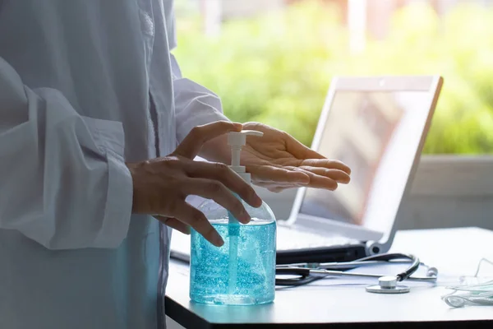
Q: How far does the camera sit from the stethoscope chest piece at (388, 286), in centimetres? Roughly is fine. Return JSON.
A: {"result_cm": 123}
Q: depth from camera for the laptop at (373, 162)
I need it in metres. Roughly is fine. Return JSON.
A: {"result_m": 1.59}
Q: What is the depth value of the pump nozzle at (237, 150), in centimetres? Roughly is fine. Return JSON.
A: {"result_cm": 115}
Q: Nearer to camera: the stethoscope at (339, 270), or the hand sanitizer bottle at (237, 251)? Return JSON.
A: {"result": "hand sanitizer bottle"}
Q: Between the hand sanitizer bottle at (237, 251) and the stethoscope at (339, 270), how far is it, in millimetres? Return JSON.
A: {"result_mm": 291}
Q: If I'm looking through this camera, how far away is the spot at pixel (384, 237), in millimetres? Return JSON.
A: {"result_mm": 1508}
